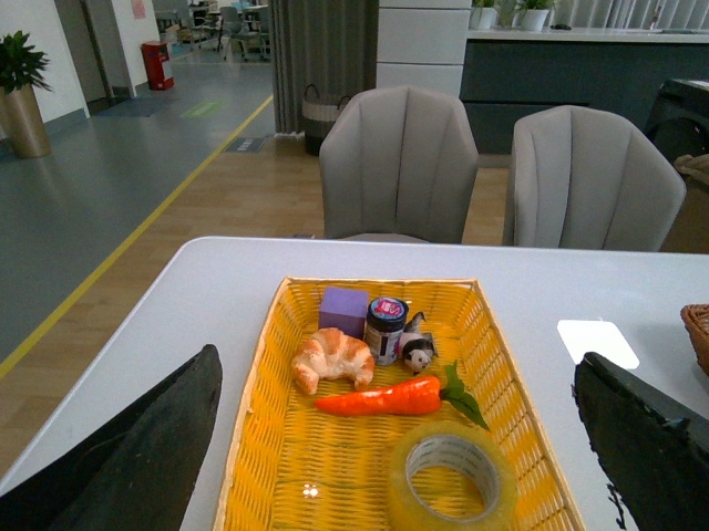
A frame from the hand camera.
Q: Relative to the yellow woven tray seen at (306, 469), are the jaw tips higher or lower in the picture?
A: higher
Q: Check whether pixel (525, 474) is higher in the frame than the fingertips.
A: no
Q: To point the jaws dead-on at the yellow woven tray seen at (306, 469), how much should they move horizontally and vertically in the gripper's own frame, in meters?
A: 0.06 m to the left, 0.32 m down
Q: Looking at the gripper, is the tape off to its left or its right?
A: right
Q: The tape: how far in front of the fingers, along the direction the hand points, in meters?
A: approximately 0.20 m
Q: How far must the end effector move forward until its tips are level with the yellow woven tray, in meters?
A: approximately 0.20 m
